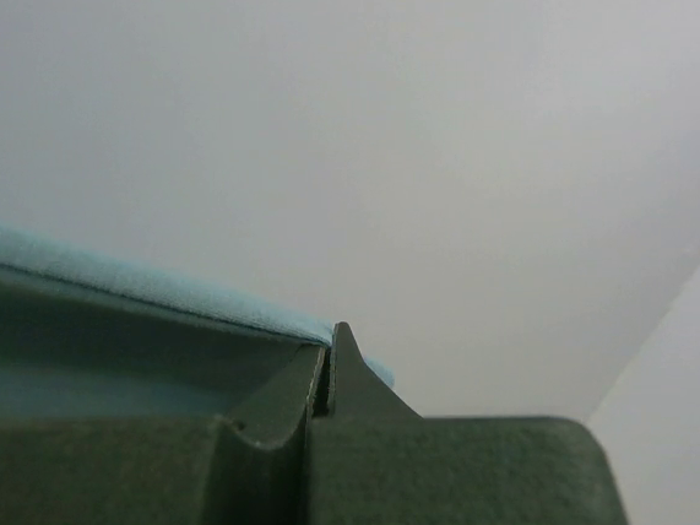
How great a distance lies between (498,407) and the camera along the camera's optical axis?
17.60 inches

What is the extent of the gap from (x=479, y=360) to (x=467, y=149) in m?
0.184

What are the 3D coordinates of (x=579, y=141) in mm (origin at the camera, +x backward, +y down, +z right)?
(-360, -90, 170)

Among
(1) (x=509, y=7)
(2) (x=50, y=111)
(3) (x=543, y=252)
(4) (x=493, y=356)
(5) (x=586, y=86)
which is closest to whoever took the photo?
(2) (x=50, y=111)

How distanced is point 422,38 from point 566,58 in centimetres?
10.6

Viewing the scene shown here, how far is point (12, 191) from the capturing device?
30.0 cm

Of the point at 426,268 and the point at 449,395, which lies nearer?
the point at 426,268

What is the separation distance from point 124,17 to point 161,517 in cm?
31.4

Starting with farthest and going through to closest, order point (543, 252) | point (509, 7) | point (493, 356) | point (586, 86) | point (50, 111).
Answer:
point (493, 356) → point (543, 252) → point (586, 86) → point (509, 7) → point (50, 111)

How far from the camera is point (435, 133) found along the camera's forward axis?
338mm

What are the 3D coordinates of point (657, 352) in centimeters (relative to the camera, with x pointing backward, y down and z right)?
(-43.4, 8.2, 27.9)

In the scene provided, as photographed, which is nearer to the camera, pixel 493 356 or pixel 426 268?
pixel 426 268

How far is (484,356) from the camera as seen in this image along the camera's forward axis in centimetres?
42.0

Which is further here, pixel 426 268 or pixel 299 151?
pixel 426 268

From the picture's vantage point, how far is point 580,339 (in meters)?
0.434

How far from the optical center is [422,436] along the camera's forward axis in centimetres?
3.3

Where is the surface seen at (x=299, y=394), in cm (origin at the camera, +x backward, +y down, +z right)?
(-9.1, 2.5, -0.9)

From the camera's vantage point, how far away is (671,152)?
378 mm

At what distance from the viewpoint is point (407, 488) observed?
1.22 inches

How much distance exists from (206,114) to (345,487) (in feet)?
1.009

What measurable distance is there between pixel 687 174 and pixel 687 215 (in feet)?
0.119

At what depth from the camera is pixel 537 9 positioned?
320mm

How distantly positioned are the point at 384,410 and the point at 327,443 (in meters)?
0.051
